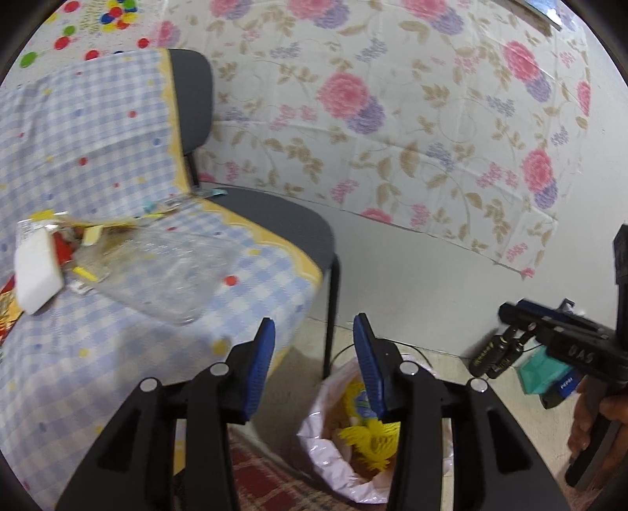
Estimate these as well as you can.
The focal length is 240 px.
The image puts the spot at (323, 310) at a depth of 0.79 metres.
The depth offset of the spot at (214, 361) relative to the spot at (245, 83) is -0.27 metres.
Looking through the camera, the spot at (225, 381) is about 0.07 metres away.
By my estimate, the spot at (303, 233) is 0.34 metres from the camera.
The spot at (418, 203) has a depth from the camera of 0.52 metres.
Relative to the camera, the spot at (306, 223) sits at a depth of 0.37 metres.
